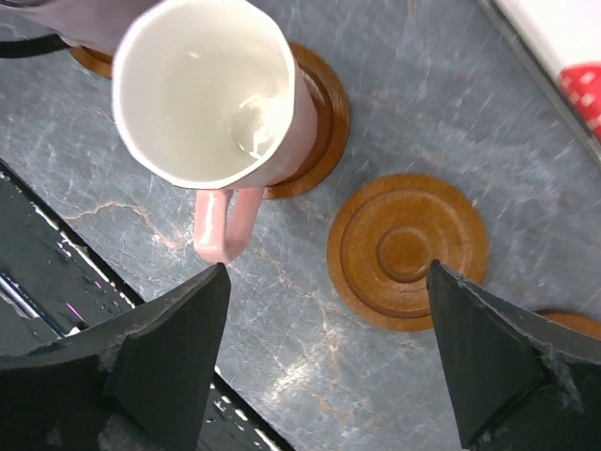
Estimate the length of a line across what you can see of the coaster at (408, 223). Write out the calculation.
Actual size ≈ 10.8 cm
Opposite edges: (345, 302), (463, 196)
Apparent size = √((463 − 345)² + (302 − 196)²) = 159 px
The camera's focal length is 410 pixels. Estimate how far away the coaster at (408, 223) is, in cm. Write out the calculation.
Distance from the camera = focal length × actual size ÷ apparent size = 410 × 10.8 ÷ 159 = 27.8 cm
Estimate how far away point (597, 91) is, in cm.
26.6
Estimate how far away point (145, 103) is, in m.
0.184
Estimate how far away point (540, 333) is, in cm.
8.3
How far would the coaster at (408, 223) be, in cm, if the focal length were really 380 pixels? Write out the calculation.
Distance from the camera = focal length × actual size ÷ apparent size = 380 × 10.8 ÷ 159 = 25.8 cm
